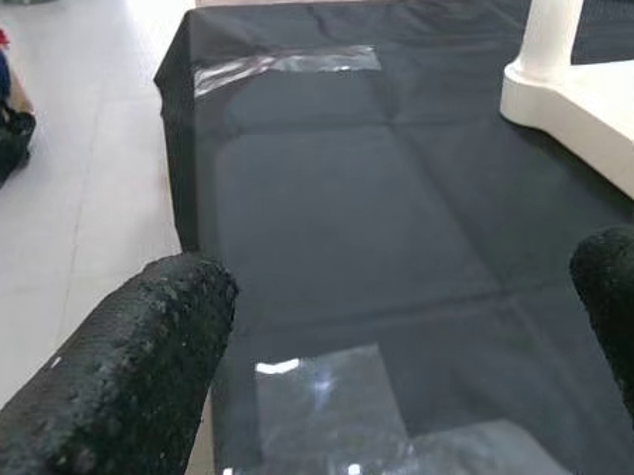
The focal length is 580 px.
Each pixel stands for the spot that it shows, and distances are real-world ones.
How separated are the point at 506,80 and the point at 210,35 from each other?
0.315 meters

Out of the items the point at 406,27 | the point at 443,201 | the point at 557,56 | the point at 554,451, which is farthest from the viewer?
the point at 406,27

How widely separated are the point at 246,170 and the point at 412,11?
0.380 m

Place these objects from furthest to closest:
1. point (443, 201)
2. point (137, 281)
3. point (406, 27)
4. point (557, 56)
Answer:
point (406, 27)
point (557, 56)
point (443, 201)
point (137, 281)

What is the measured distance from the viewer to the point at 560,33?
387 millimetres

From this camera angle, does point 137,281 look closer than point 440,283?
Yes

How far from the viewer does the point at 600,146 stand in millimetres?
358

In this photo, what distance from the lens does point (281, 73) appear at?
19.73 inches

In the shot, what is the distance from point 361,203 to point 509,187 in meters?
0.095

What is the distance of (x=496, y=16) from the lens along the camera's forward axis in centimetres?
63.0

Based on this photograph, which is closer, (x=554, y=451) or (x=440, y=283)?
(x=554, y=451)

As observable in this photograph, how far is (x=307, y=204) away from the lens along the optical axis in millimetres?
346

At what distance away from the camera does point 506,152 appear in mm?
386

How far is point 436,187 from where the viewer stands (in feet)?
1.165

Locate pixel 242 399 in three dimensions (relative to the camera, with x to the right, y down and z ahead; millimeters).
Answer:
(-30, 66, 241)

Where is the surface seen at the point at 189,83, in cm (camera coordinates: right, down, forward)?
(-11.4, -13.9, 52.0)

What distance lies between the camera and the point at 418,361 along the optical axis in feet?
0.819

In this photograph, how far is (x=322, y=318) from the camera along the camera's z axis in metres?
0.273

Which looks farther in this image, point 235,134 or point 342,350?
point 235,134

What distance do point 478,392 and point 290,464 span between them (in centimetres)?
8.1

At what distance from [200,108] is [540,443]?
34.7 centimetres

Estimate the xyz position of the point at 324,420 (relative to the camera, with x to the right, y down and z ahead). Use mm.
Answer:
(3, 72, 230)
